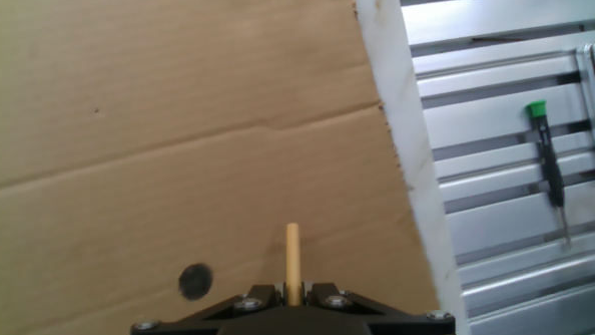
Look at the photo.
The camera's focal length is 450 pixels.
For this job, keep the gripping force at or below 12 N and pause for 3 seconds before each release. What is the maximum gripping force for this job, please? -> 12 N
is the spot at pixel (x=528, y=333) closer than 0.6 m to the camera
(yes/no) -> yes
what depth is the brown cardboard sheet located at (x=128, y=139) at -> From the lens, the brown cardboard sheet located at (x=128, y=139) is about 0.289 m away.
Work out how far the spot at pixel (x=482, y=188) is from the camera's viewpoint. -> The image puts the spot at pixel (x=482, y=188) at a depth of 0.342 m.
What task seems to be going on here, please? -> The gripper seems to be holding a thin wooden stick, perhaps to move or place it.
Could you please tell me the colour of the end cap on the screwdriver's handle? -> Green
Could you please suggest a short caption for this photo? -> Gripper view of a work area
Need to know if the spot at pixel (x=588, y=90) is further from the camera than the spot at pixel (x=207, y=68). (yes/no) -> yes
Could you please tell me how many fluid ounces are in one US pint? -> There are 16 US fluid ounces in one US pint.
